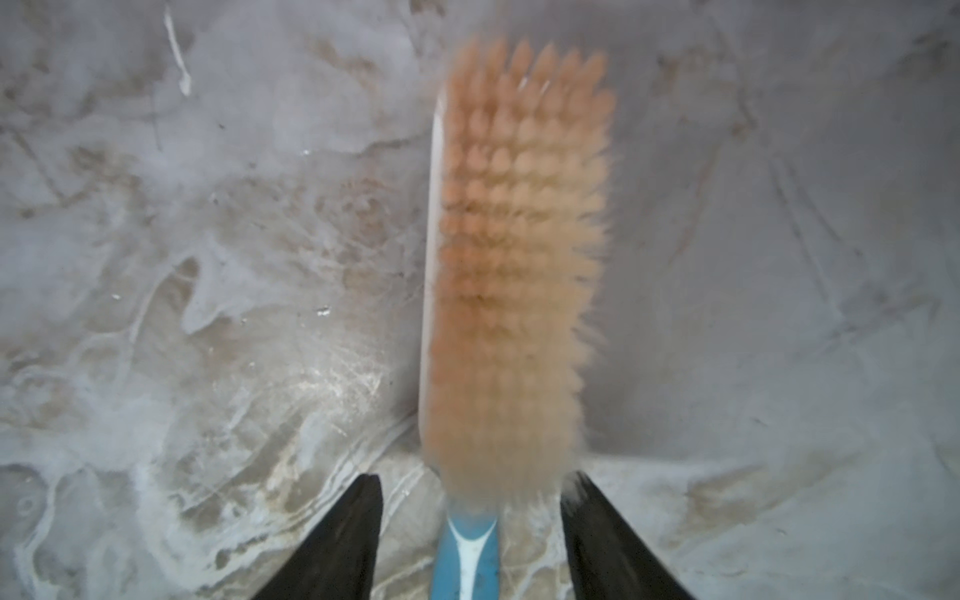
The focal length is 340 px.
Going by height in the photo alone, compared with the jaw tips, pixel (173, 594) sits lower.
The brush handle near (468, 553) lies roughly 35 millimetres from the fingertips.
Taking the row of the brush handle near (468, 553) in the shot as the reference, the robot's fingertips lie above it.
